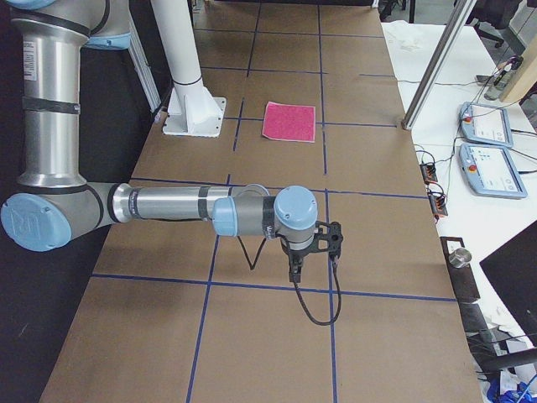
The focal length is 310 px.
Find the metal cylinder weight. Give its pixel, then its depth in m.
(459, 258), 1.081 m
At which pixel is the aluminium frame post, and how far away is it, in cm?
(458, 13), 102.5 cm
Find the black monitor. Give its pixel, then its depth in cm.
(511, 269), 88.5 cm
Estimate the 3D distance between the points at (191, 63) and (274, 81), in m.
0.561
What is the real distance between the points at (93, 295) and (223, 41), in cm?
155.2
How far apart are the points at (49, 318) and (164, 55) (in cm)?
100.5
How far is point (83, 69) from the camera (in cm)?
58.2
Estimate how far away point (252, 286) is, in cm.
101.3
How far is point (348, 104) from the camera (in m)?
1.551
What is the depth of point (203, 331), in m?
0.936
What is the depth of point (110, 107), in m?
1.219
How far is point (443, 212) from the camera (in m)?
1.276
